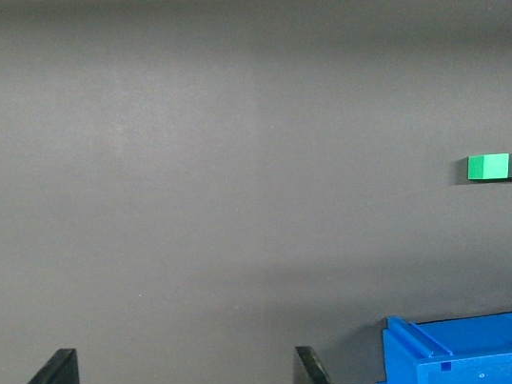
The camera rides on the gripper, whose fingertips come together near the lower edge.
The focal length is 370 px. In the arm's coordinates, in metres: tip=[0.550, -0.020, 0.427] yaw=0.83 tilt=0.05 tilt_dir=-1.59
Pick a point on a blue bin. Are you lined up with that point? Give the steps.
Blue bin: at (451, 366)
Going straight down, the gripper lands at: (214, 239)
Error right in the picture ≈ 0.301 m
Error up in the picture ≈ -0.149 m
Picture right, in the arm's axes = (cos(yaw), sin(yaw)) = (cos(0.83), sin(0.83)) = (0.675, 0.738)
Picture up, in the arm's axes = (-sin(yaw), cos(yaw)) = (-0.738, 0.675)
Move = error right × picture right + error up × picture up = 0.301 × (0.675, 0.738) + (-0.149) × (-0.738, 0.675) = (0.313, 0.122) m
Goal = tip + move = (0.550, -0.020) + (0.313, 0.122) = (0.863, 0.102) m
Length of the move = √(0.313² + 0.122²) = 0.336 m
Lined up (within 0.02 m)? 0.336 ≥ 0.02, so no
